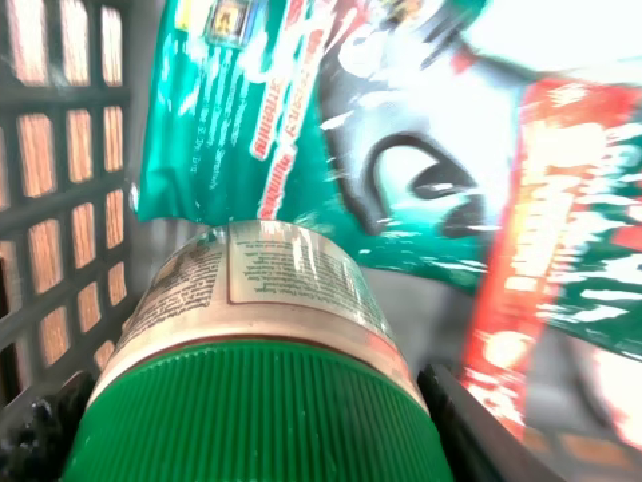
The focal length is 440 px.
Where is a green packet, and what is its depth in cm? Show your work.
Location: (333, 118)
Endpoints: (152, 80), (512, 158)
Apparent span = sqrt((512 - 152)^2 + (158 - 80)^2) = 368 px
Actual span ≈ 14.4 cm
Depth = focal length * actual span / apparent span = 440 * 14.4 / 368 = 17.2 cm
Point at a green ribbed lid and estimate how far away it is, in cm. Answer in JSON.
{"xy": [245, 409], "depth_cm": 6.1}
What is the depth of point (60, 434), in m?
0.068
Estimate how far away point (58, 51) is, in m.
0.140
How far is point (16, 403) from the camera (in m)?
0.142
